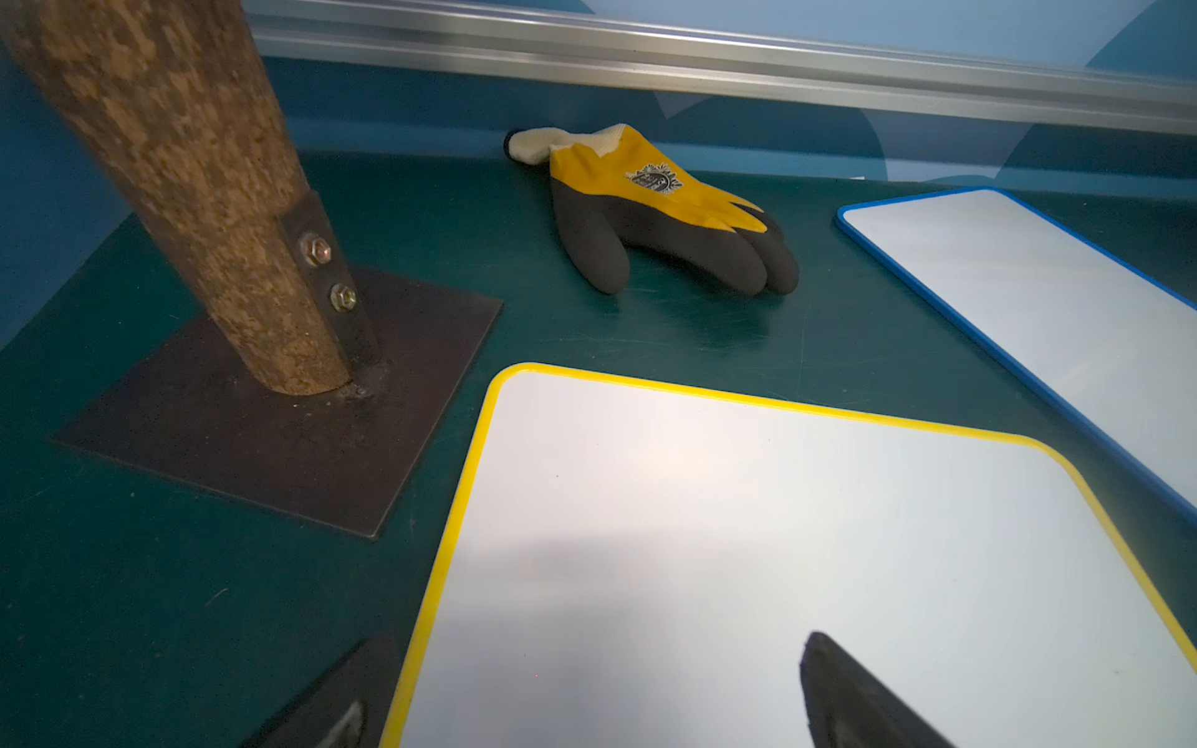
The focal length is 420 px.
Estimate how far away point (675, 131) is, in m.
0.348
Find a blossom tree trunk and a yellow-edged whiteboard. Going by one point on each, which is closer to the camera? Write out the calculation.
Blossom tree trunk: pixel (194, 194), depth ≈ 12.7 cm
Yellow-edged whiteboard: pixel (744, 550), depth ≈ 16.9 cm
Comparison: 12.7 < 16.9
Closer: blossom tree trunk
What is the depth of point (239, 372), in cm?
19.4
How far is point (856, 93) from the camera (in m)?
0.307
